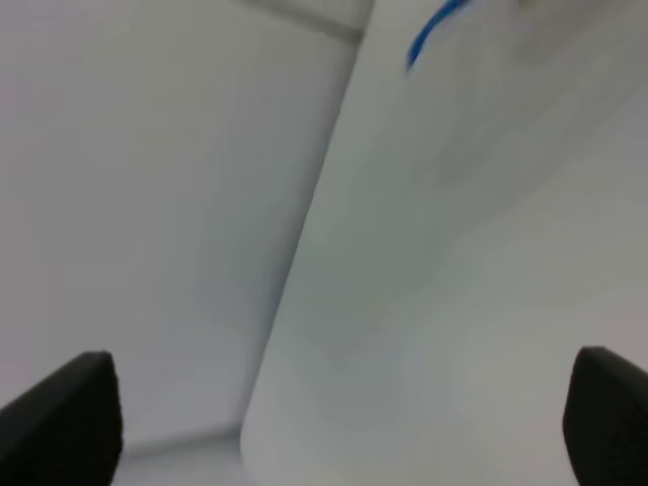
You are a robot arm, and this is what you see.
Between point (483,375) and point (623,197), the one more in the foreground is point (623,197).
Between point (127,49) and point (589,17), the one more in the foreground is point (589,17).
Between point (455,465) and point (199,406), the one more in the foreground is point (455,465).
